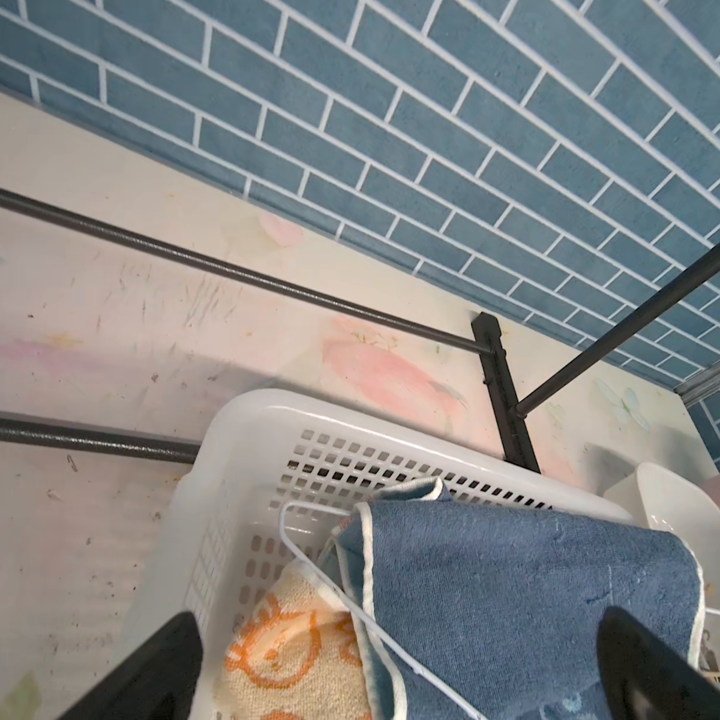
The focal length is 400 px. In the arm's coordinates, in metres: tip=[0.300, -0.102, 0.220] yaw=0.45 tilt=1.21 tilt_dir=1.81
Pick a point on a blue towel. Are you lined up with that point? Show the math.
Blue towel: pixel (507, 579)
Spot straight below the gripper: (250, 679)
Offset right in the image: about 0.142 m
Offset up in the image: about 0.052 m
Image right, in the arm's axes = (cos(yaw), sin(yaw)) = (cos(0.45), sin(0.45)) = (0.900, 0.435)
Image up, in the arm's axes = (-sin(yaw), cos(yaw)) = (-0.435, 0.900)
Move = offset right * image right + offset up * image up = 0.142 * (0.900, 0.435) + 0.052 * (-0.435, 0.900) = (0.105, 0.109) m
Goal = tip + move = (0.300, -0.102) + (0.105, 0.109) = (0.405, 0.007) m
Distance to move = sqrt(0.105^2 + 0.109^2) = 0.151 m
Lined up (within 0.02 m)? 0.151 >= 0.02, so no
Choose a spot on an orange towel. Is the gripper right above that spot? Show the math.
Orange towel: pixel (285, 647)
Spot straight below the gripper: (250, 679)
Offset right in the image: about 0.015 m
Offset up in the image: about 0.014 m
Image right, in the arm's axes = (cos(yaw), sin(yaw)) = (cos(0.45), sin(0.45)) = (0.900, 0.435)
Image up, in the arm's axes = (-sin(yaw), cos(yaw)) = (-0.435, 0.900)
Move = offset right * image right + offset up * image up = 0.015 * (0.900, 0.435) + 0.014 * (-0.435, 0.900) = (0.007, 0.019) m
Goal = tip + move = (0.300, -0.102) + (0.007, 0.019) = (0.307, -0.083) m
Distance to move = sqrt(0.007^2 + 0.019^2) = 0.02025 m
Lined up (within 0.02 m)? 0.02025 >= 0.02, so no
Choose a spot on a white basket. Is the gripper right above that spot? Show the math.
White basket: pixel (271, 411)
Spot straight below the gripper: (250, 679)
Offset right in the image: about -0.025 m (measured in the arm's xy plane; from this camera angle, the point appears right of the landing spot)
Offset up in the image: about 0.112 m
Image right, in the arm's axes = (cos(yaw), sin(yaw)) = (cos(0.45), sin(0.45)) = (0.900, 0.435)
Image up, in the arm's axes = (-sin(yaw), cos(yaw)) = (-0.435, 0.900)
Move = offset right * image right + offset up * image up = -0.025 * (0.900, 0.435) + 0.112 * (-0.435, 0.900) = (-0.071, 0.090) m
Goal = tip + move = (0.300, -0.102) + (-0.071, 0.090) = (0.229, -0.012) m
Distance to move = sqrt((-0.071)^2 + 0.090^2) = 0.115 m
Lined up (within 0.02 m)? 0.115 >= 0.02, so no
